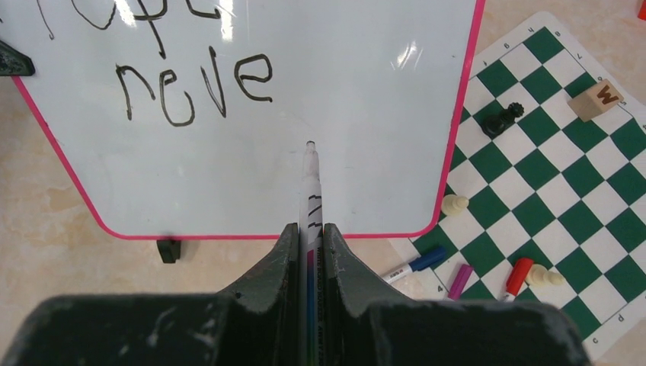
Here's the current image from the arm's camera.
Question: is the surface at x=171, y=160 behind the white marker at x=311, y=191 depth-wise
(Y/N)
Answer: Y

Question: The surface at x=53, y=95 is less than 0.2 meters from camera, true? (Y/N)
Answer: N

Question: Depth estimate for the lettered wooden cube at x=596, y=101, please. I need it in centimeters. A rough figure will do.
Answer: 36 centimeters or so.

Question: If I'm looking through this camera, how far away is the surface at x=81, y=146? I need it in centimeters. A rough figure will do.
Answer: 29 centimeters from the camera.

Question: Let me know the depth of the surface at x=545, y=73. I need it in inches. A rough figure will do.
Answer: It's roughly 15 inches from the lens.

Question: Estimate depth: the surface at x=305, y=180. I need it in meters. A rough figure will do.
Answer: 0.16 meters or so.

